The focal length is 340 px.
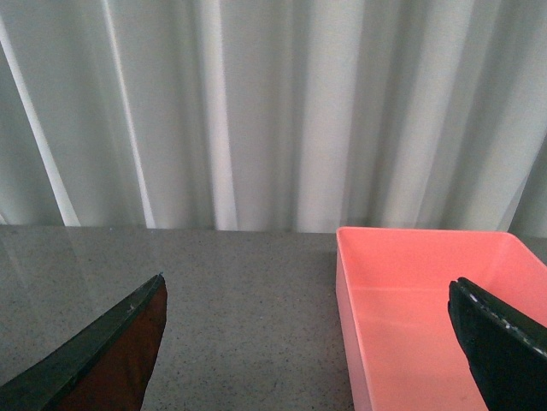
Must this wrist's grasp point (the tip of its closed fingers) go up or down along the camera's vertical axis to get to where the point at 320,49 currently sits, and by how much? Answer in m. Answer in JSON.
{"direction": "up", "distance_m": 0.260}

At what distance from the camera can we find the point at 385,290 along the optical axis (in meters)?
0.52

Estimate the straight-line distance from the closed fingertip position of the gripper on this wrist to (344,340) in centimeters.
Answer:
36.4

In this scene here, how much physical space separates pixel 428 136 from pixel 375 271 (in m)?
0.24

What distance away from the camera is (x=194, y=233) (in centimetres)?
65.6

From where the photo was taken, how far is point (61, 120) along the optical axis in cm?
56.2

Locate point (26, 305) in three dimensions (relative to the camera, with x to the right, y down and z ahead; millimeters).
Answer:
(-357, 138, 487)

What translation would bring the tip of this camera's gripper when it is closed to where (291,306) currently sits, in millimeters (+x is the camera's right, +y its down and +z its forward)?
(18, 116, 385)

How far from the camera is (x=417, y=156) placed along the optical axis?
1.870 feet

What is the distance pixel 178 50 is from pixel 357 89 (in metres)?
0.29

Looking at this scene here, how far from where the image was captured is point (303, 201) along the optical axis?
2.099 feet

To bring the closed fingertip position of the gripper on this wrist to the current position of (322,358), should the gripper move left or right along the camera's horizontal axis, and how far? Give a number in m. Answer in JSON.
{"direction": "right", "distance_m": 0.052}

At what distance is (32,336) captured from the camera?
0.44 metres

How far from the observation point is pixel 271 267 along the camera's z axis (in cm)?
56.4

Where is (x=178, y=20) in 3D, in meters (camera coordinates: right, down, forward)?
(-0.145, -0.285, 0.511)

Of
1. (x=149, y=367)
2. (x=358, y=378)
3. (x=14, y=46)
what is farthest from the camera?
(x=14, y=46)

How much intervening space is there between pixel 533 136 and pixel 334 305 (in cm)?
41.3

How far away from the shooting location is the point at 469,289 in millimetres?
90

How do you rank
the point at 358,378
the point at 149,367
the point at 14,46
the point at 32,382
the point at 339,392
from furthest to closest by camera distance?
the point at 14,46, the point at 339,392, the point at 358,378, the point at 149,367, the point at 32,382

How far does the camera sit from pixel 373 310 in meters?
0.48

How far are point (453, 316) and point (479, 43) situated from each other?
54.6 centimetres

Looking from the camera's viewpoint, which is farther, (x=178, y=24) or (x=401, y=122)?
(x=401, y=122)

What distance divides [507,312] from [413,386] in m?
0.36

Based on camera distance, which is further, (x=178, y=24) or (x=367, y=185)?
(x=367, y=185)

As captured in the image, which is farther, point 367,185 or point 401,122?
point 367,185

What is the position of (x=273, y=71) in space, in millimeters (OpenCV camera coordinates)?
(0, -217, 533)

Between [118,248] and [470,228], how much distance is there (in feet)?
2.18
